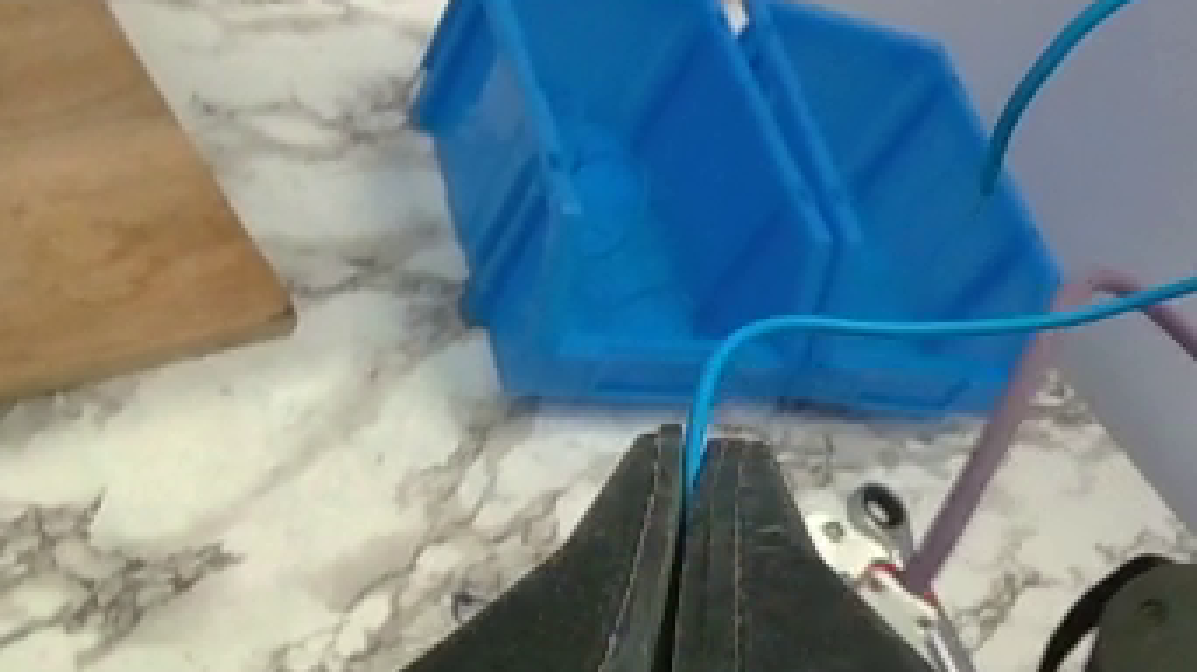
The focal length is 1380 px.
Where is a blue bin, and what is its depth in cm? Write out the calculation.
Position in the image: (635, 211)
Edge pixels: (455, 224), (751, 81)
Span in pixels = sqrt((751 - 455)**2 + (224 - 81)**2) = 329 px
Physical span ~ 17.6 cm
Distance from the camera = focal length * physical span / span in pixels = 1380 * 17.6 / 329 = 73.8 cm
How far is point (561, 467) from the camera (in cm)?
65.3
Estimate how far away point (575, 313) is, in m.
0.718
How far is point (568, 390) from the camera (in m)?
0.648
